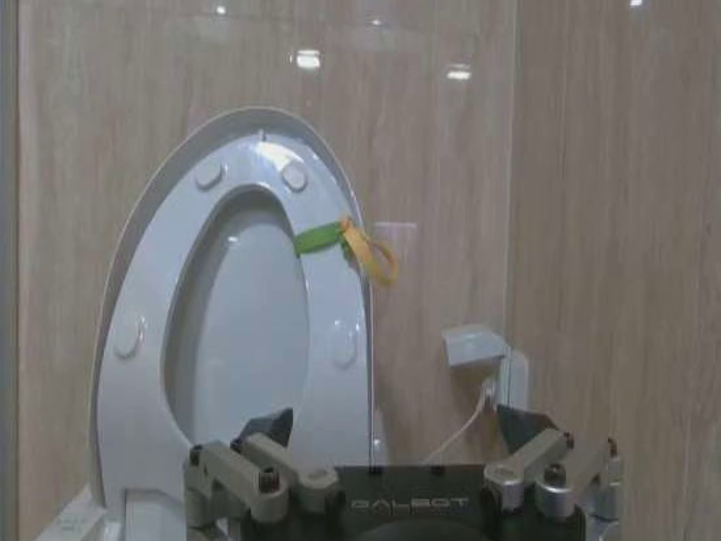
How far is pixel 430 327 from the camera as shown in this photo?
888 millimetres

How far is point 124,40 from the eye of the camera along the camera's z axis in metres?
0.92

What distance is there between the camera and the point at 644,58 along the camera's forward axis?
466 millimetres

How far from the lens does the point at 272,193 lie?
65.2 centimetres

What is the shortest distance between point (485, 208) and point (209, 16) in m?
0.66

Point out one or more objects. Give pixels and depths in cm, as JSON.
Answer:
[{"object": "lid", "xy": [239, 338], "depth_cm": 65.2}]

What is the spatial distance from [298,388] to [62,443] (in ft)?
1.95

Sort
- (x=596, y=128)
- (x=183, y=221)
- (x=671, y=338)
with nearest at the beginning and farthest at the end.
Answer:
(x=671, y=338)
(x=596, y=128)
(x=183, y=221)

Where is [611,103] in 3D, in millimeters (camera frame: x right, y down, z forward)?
(320, -160, 529)

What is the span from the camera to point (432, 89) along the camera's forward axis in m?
0.92

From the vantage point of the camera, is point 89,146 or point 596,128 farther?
point 89,146

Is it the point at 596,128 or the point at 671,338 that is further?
the point at 596,128

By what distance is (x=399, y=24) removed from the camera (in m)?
0.92

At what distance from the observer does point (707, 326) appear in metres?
0.36

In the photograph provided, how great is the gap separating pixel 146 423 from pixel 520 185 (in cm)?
72.5

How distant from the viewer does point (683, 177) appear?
394 millimetres

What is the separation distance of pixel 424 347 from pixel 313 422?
40.1 cm

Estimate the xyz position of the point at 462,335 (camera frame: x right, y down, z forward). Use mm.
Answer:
(193, 91, 790)
